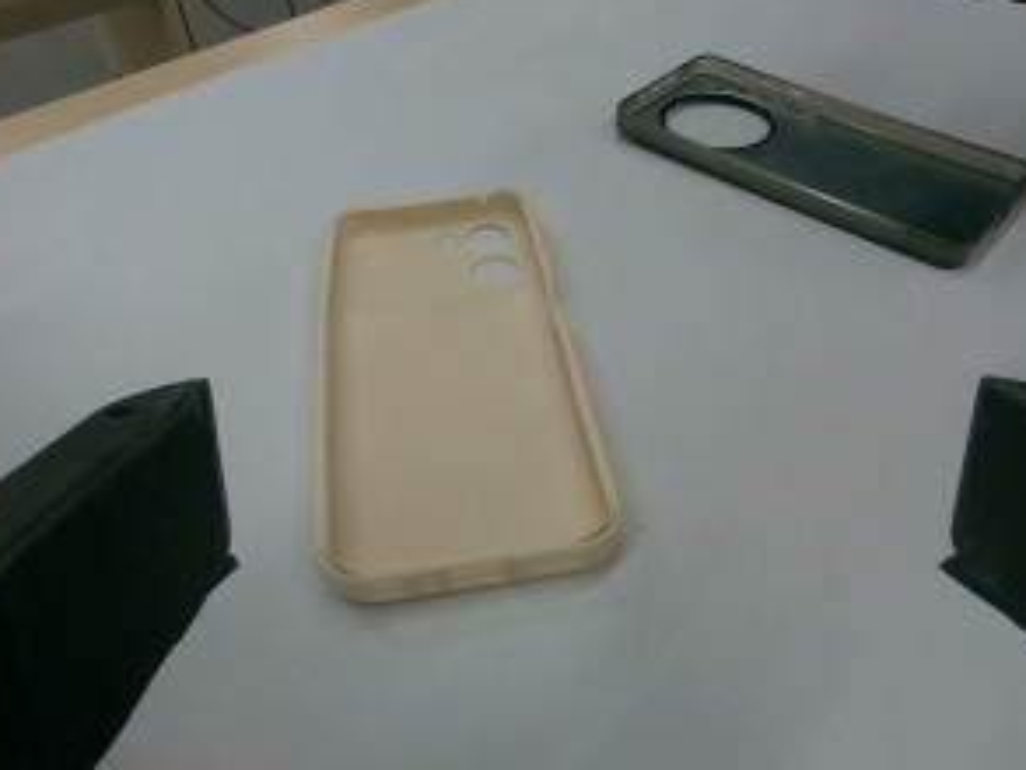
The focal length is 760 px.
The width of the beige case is 8.3 centimetres.
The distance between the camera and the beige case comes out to 21.6 centimetres.
